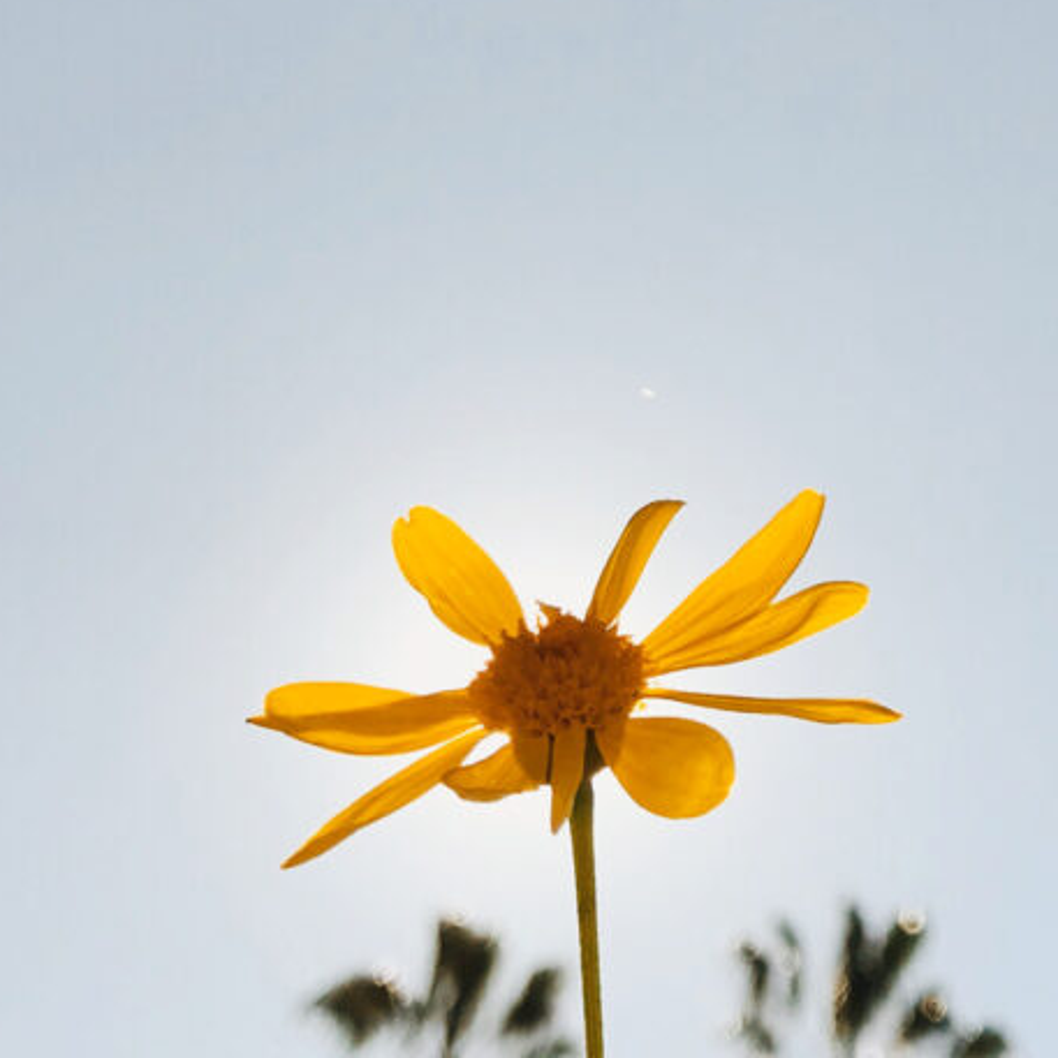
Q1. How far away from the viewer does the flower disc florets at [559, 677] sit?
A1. 0.196 m

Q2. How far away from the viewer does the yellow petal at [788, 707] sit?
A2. 0.187 m

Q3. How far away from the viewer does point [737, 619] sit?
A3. 0.202 m

